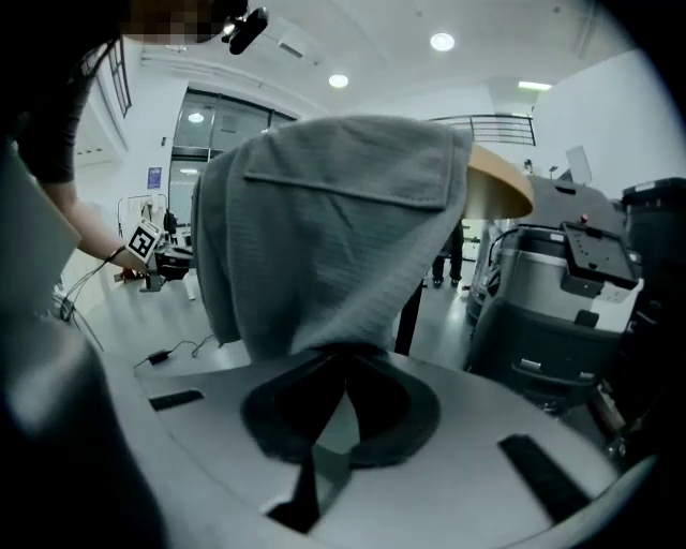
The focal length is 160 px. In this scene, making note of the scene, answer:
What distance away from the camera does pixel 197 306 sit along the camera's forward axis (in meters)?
1.258

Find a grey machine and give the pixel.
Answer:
[558, 310]

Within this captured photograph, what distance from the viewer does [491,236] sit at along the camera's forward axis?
2.978 ft
